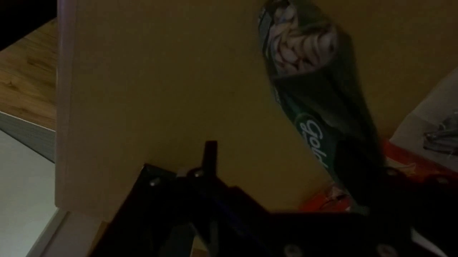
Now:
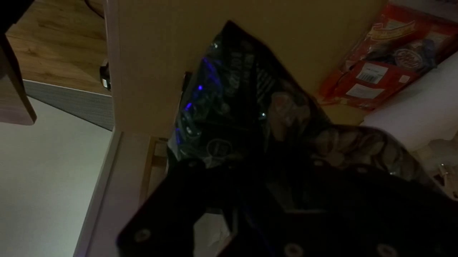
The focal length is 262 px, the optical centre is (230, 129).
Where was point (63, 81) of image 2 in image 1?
[39, 119]
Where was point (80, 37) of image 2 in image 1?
hidden
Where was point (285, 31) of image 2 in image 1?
[266, 143]
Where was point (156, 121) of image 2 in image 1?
[105, 205]
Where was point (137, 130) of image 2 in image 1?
[81, 210]
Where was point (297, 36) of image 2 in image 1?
[279, 150]
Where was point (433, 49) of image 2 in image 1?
hidden
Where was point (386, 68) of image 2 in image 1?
hidden
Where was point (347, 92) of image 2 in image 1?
hidden
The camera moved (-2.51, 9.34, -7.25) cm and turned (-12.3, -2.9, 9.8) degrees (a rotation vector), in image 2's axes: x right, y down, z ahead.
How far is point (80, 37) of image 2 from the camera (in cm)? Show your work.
Match in image 1: hidden, so can't triangulate
Depth ≈ 136.0 cm
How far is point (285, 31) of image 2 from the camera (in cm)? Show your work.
Match in image 1: (266, 143)
Lens distortion: small
Corrected for the turn = (266, 143) rotated by (12.3, 2.9, -9.8) degrees = (277, 79)
Disparity in y = 79 - 31 = 48 px
Pixels from centre = 79 - 129 = -50 px
Depth = (focal length · move down - pixels from centre · move ahead) / disparity = (262 · 9.34 - (-50) · (-7.25)) / 48 = (2447.08 - 362.5) / 48 = 2084.58 / 48 = 43.4 cm
